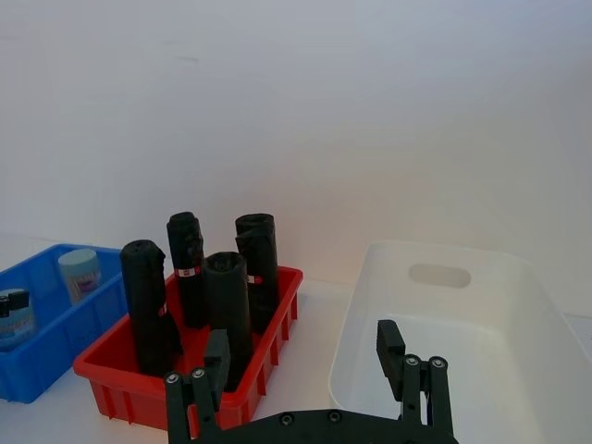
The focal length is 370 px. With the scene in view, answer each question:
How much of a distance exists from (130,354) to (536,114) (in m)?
0.555

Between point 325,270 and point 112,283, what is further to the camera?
point 325,270

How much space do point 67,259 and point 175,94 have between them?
29.1 centimetres

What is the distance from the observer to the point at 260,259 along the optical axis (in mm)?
436

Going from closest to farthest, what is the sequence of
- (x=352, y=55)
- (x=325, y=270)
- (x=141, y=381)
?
(x=141, y=381)
(x=352, y=55)
(x=325, y=270)

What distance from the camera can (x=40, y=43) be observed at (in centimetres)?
59.3

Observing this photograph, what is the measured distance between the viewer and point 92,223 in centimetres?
71.7

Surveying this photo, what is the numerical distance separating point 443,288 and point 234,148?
367mm

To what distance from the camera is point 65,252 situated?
584 mm

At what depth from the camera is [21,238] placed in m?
0.771

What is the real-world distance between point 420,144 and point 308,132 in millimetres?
156

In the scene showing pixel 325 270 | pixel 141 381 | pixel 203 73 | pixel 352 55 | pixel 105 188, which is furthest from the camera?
pixel 105 188

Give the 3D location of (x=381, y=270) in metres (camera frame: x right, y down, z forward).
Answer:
(0.117, 0.065, 0.492)

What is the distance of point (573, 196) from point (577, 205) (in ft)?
0.045

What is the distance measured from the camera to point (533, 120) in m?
0.439

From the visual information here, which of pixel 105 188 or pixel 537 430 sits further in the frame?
pixel 105 188

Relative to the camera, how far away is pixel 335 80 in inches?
19.26

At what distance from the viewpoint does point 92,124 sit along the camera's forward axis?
62.5cm

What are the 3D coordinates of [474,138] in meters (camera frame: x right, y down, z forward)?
(0.232, -0.108, 0.466)

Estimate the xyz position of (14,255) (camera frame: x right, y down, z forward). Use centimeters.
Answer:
(-54.7, 6.5, 70.4)

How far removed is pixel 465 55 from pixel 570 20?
0.104m

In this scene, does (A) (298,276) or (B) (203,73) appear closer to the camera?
(A) (298,276)

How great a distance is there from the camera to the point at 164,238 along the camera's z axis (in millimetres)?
679
